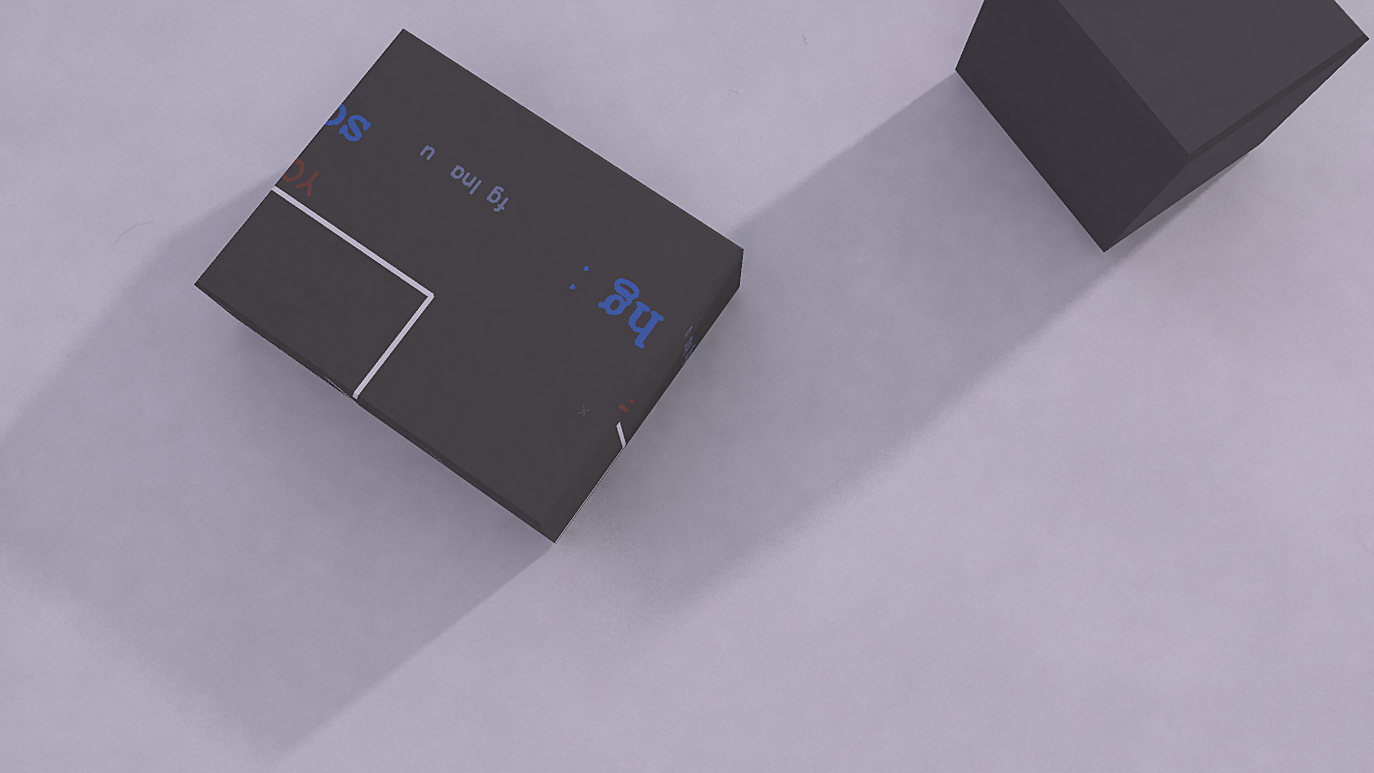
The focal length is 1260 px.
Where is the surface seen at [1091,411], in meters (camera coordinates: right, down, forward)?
(0.089, 0.005, 0.276)

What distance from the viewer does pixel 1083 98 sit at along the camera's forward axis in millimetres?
253

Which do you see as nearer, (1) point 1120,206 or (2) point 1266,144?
(1) point 1120,206

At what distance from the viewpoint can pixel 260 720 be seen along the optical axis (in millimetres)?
262

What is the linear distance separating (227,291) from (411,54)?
63mm

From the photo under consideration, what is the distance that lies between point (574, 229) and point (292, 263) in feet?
0.19

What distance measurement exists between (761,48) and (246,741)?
191 mm

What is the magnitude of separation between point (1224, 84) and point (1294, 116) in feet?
0.22

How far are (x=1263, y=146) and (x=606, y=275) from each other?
0.16 metres

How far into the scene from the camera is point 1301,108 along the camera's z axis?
29.3 centimetres

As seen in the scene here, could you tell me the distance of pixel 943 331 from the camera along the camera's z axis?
281 mm

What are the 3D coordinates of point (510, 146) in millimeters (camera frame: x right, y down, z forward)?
(-37, -50, 263)

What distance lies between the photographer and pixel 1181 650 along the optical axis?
26.4 cm

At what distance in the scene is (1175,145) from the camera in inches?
9.31

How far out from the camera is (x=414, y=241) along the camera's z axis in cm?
25.8

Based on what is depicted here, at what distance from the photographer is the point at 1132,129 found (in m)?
0.24

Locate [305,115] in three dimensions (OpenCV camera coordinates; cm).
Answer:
(-8.9, -6.3, 29.4)

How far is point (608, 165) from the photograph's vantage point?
0.26m

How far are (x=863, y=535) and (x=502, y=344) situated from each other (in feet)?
0.28

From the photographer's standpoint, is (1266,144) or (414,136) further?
(1266,144)
